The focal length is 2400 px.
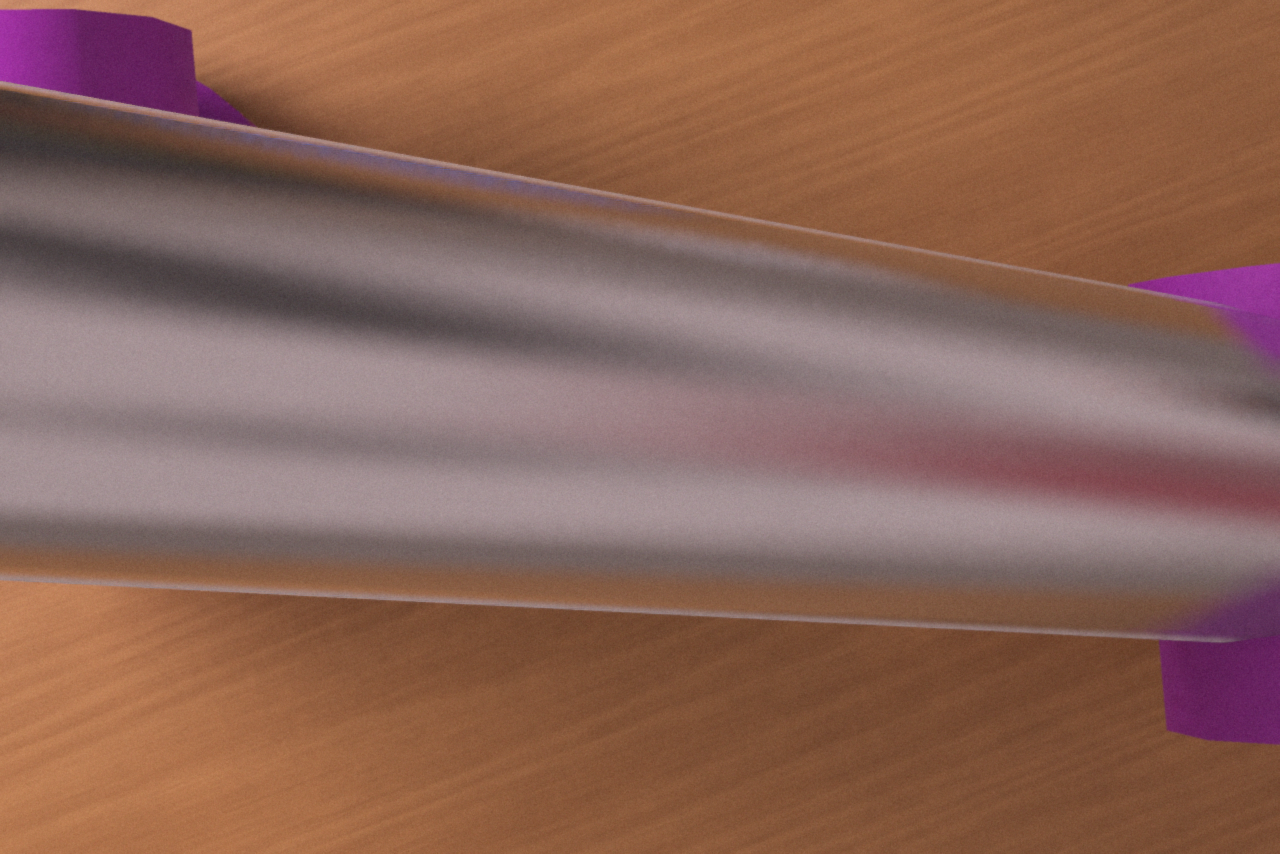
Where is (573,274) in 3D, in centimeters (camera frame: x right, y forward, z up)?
(-1.0, 35.8, 2.3)

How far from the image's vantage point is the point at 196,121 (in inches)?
13.52

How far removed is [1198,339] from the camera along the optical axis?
1.480 ft

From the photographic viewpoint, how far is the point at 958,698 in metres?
0.617

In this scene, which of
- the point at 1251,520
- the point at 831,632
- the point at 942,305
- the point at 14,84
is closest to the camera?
the point at 14,84

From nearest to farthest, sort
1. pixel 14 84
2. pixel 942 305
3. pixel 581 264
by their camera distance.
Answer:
pixel 14 84
pixel 581 264
pixel 942 305

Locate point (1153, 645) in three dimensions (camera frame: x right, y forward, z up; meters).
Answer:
(0.132, 0.617, -0.056)

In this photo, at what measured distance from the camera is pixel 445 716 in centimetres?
61.7

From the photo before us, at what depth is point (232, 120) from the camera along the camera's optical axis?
22.97 inches

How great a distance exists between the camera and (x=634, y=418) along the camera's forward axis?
36.1cm

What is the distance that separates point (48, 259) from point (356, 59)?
12.65 inches

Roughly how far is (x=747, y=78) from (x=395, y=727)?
190 millimetres

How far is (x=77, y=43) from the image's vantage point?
49.0 cm

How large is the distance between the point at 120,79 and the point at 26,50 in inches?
0.82

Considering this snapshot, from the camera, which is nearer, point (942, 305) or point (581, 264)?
point (581, 264)

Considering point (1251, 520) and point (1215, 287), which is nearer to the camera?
point (1251, 520)

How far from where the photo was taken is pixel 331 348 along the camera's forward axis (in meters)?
0.329

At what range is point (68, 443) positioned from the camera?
310 mm

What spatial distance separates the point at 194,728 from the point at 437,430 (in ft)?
0.984

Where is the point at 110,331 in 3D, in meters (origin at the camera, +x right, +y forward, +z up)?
(-0.068, 0.309, 0.012)

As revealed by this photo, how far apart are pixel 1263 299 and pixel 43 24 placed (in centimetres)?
25.3

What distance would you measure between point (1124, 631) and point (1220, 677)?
0.043 metres

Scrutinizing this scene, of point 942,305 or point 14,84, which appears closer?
point 14,84
